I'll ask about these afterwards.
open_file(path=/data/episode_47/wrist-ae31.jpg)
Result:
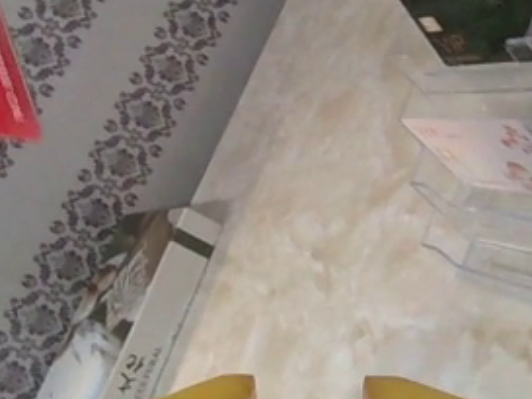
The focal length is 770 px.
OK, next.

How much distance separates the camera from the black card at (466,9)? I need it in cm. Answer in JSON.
{"value_cm": 33.1}
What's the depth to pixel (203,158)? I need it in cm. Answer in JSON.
{"value_cm": 87.7}
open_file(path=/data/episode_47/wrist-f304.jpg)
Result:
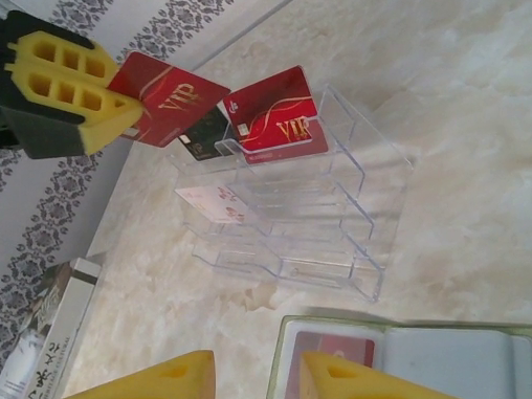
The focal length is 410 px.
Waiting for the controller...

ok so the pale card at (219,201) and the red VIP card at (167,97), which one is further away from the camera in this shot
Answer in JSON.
{"value": "pale card"}
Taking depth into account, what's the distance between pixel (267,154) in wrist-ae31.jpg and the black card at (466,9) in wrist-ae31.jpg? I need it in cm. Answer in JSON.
{"value_cm": 37.8}
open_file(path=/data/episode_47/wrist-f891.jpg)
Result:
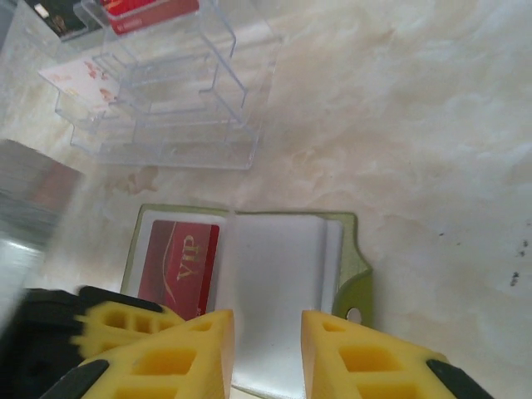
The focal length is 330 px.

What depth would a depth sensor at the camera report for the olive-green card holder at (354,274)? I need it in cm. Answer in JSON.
{"value_cm": 17.3}
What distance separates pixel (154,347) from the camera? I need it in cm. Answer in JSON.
{"value_cm": 7.0}
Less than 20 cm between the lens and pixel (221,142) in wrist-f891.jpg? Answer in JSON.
{"value": false}
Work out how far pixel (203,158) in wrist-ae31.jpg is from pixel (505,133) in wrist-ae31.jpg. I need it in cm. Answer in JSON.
{"value_cm": 58.7}
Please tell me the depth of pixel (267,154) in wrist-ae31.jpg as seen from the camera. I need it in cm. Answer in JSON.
{"value_cm": 69.6}
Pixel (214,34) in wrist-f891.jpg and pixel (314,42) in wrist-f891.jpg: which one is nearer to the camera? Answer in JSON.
{"value": "pixel (314,42) in wrist-f891.jpg"}
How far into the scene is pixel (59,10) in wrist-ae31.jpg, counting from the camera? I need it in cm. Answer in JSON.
{"value_cm": 80.3}
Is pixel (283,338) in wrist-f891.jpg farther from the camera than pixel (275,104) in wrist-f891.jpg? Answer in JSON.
{"value": false}
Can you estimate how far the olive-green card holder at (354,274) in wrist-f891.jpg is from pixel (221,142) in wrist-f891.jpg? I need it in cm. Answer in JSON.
{"value_cm": 14.1}
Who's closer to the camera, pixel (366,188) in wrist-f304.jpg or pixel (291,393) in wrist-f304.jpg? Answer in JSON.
{"value": "pixel (291,393) in wrist-f304.jpg"}
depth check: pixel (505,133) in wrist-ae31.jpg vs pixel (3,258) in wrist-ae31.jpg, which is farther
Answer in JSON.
{"value": "pixel (3,258) in wrist-ae31.jpg"}
